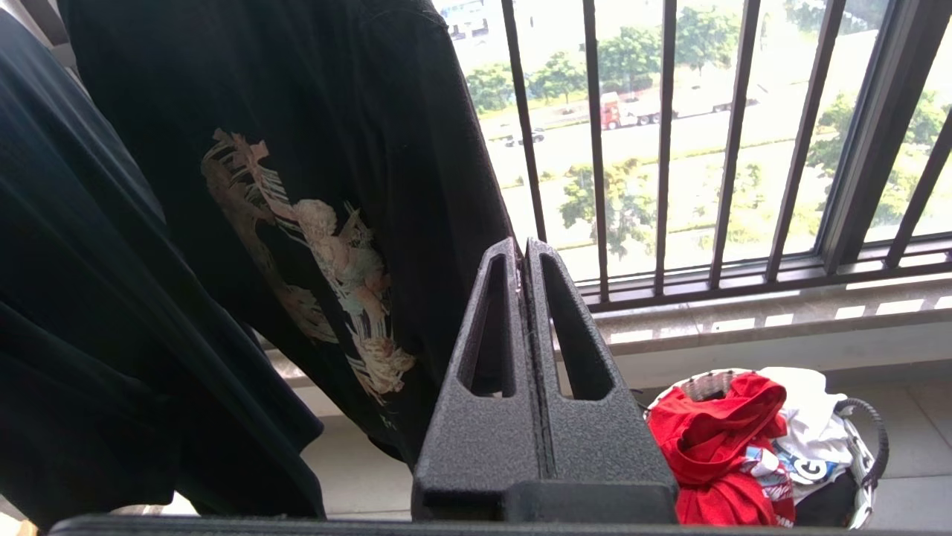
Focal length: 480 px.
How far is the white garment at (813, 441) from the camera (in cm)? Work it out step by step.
Actual size: about 20.9 cm
Edge pixels: (798, 368), (823, 485)
Apparent size = sqrt((823 - 798)^2 + (485 - 368)^2) = 120 px
Depth = focal length * actual size / apparent size = 480 * 20.9 / 120 = 83.6 cm
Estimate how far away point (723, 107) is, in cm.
88.6
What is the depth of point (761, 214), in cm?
105.3
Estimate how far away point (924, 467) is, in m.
1.06
